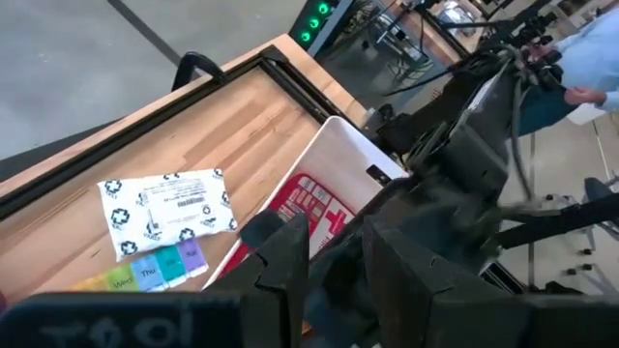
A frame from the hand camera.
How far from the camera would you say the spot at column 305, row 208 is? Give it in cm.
53cm

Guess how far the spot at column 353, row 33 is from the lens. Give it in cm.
235cm

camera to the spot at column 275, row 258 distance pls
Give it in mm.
73mm

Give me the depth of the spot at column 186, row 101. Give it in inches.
24in

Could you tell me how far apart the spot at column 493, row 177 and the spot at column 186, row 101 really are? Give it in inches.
22in

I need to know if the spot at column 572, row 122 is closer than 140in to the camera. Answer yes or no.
no

